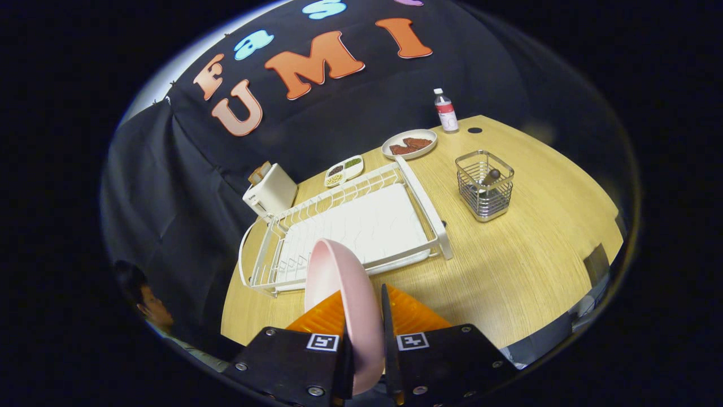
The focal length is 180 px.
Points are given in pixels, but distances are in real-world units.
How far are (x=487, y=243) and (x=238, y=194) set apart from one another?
1.14 metres

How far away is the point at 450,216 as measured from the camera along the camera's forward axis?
0.32m

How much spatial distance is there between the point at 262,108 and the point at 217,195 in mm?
575

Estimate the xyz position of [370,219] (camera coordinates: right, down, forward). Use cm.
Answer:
(0.7, 2.1, 40.3)

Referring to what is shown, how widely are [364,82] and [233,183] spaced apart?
34.89 inches

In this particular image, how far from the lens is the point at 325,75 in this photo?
1.697ft

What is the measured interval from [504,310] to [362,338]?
0.691 ft

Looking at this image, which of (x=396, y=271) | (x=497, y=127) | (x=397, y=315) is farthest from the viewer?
(x=497, y=127)

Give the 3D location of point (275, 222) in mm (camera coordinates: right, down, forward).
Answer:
(-265, 39, 492)

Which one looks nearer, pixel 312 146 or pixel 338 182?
pixel 338 182

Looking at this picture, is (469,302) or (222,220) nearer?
(469,302)

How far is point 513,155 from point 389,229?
1.357ft

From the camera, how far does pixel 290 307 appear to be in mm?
313

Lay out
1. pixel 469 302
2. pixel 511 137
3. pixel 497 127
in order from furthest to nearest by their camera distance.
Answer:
pixel 497 127, pixel 511 137, pixel 469 302

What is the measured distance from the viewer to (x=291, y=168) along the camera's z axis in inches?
32.81

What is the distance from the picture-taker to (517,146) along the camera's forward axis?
0.38m

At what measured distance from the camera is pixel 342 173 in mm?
643

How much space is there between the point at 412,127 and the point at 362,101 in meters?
0.24

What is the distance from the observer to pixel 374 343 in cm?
7.5

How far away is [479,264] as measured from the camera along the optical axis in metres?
0.23

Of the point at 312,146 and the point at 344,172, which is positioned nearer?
the point at 344,172

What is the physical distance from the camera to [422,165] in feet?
1.64

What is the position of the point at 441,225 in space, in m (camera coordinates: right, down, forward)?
(0.088, 0.020, 0.205)
